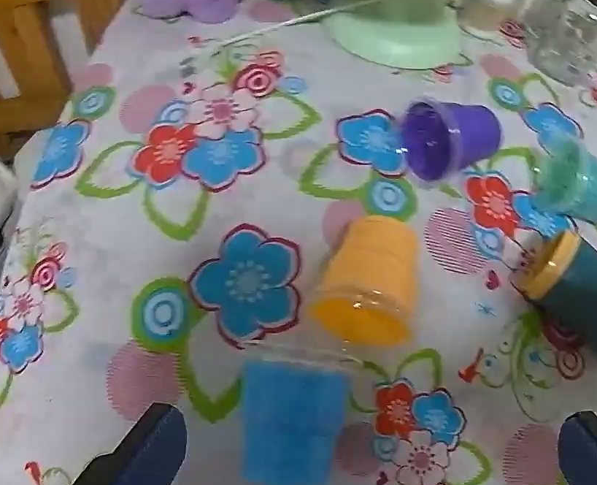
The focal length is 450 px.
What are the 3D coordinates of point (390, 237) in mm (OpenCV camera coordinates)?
(61, -4, 293)

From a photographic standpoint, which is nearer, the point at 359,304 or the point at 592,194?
the point at 359,304

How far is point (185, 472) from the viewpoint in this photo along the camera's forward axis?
0.864 feet

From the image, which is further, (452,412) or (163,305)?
(163,305)

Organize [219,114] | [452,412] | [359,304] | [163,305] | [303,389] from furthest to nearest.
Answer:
[219,114] > [163,305] > [452,412] > [359,304] > [303,389]

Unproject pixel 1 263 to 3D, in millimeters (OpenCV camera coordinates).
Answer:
(-400, 18, 502)

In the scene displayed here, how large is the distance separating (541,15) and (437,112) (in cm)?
31.0

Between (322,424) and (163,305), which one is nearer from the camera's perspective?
(322,424)

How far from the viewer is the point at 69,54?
622mm

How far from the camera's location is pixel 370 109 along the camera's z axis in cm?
42.9

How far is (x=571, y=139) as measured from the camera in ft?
1.136

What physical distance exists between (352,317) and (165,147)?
0.233m

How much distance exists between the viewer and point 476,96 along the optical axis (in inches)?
17.84

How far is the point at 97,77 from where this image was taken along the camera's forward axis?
0.438m

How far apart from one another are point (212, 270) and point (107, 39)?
1.139ft

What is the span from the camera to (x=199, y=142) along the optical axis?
39.6cm

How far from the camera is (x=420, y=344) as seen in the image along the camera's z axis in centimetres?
31.4

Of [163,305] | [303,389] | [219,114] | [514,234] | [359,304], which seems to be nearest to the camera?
[303,389]

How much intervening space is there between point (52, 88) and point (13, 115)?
0.114 metres

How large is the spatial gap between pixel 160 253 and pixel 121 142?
13.0 centimetres

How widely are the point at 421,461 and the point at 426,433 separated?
0.067 feet

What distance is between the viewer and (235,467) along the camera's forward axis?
10.53 inches

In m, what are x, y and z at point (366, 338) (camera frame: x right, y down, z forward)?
(0.046, 0.067, 0.304)
